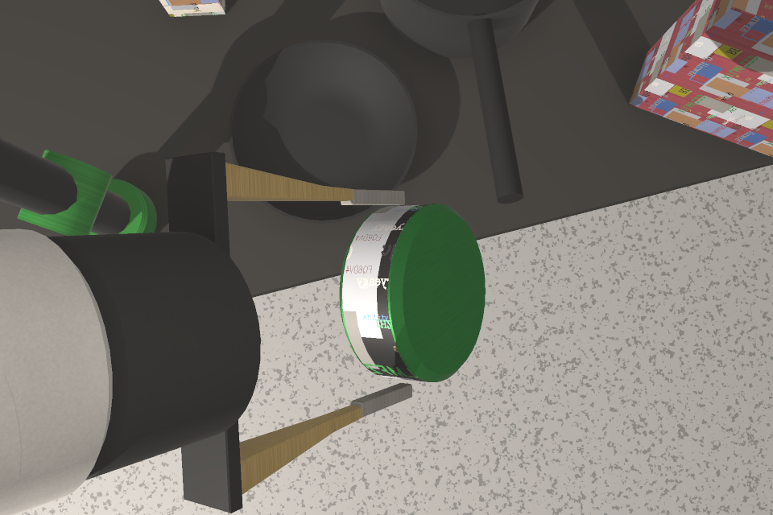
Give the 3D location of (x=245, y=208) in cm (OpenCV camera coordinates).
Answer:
(-13.9, -4.8, 69.3)

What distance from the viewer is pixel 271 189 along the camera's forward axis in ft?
0.83

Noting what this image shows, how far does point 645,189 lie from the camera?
0.70 m

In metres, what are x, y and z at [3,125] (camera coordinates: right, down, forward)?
(-0.382, -0.132, 0.702)

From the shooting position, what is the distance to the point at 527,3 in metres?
0.63

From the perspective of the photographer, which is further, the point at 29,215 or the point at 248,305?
the point at 29,215

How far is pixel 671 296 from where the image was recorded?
1426 millimetres

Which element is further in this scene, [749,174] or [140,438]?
[749,174]

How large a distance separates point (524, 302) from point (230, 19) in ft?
2.95

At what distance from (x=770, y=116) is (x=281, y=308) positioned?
1.00 m

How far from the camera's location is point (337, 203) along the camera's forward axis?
679mm

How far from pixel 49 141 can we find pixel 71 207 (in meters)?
0.19

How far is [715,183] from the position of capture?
1.45 m

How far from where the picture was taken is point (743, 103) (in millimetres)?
618

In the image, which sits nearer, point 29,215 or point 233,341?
point 233,341

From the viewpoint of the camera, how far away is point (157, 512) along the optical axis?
4.524 ft

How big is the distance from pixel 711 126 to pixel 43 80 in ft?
2.18

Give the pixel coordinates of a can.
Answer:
(413, 292)
